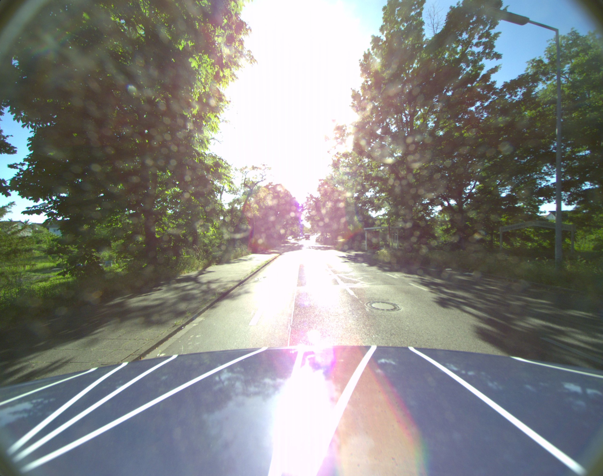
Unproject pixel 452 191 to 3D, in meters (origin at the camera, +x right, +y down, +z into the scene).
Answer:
(13.34, -4.39, 18.89)

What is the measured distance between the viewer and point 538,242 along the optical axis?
20.8 m

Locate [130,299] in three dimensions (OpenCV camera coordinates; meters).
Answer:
(-4.62, 1.60, 5.69)

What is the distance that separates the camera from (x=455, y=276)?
882 centimetres

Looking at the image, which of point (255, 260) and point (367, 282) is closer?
point (367, 282)

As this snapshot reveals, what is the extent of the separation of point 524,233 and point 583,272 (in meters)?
15.5

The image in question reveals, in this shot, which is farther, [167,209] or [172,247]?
[167,209]

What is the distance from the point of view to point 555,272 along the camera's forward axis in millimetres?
6954

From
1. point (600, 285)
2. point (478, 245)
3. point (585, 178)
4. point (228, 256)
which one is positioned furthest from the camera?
point (478, 245)

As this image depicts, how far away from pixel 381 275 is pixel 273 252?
1600 centimetres

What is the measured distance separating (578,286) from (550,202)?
799cm

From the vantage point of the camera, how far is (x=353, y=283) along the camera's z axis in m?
7.68

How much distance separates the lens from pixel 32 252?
329 inches

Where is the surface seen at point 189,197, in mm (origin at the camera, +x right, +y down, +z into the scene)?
(-5857, -2220, 11006)

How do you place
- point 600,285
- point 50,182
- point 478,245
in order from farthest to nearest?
point 478,245, point 50,182, point 600,285

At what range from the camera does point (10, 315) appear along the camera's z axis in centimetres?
388

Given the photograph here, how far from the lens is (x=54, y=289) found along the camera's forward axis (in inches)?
201

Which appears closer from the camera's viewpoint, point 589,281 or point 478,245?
point 589,281

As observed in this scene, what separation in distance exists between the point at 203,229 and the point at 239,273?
4063 mm

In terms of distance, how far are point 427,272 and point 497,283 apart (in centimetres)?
272

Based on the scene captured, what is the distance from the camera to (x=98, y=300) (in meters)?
5.24

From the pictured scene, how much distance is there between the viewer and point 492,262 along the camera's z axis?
9348mm

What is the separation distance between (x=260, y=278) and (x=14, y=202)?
22.3 feet
